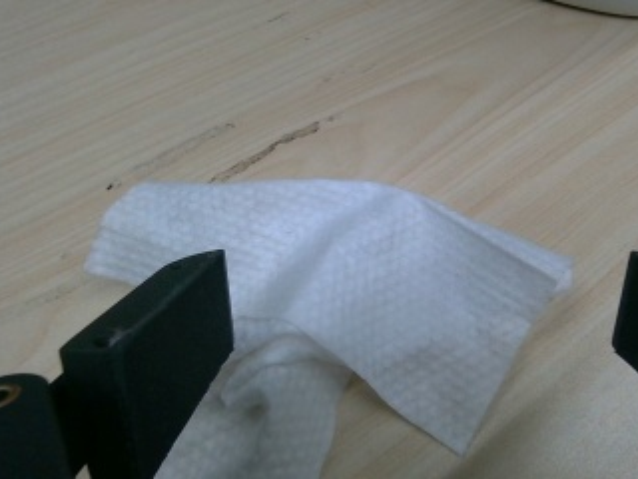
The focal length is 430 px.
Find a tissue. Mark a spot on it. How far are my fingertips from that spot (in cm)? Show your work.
Where the fingertips would meet: at (421, 268), depth ≈ 11.4 cm
Tissue: at (361, 290), depth ≈ 13.2 cm
Ahead = object depth - fingertip depth = 13.2 - 11.4 = 1.8 cm
Right of the fingertips ≈ -1.7 cm
Down from the fingertips ≈ 0.8 cm
Distance = √(ahead² + right² + down²) = √(1.8² + (-1.7)² + 0.8²) = 2.6 cm
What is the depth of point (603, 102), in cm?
18.7
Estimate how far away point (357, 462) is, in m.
0.12
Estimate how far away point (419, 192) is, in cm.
16.7
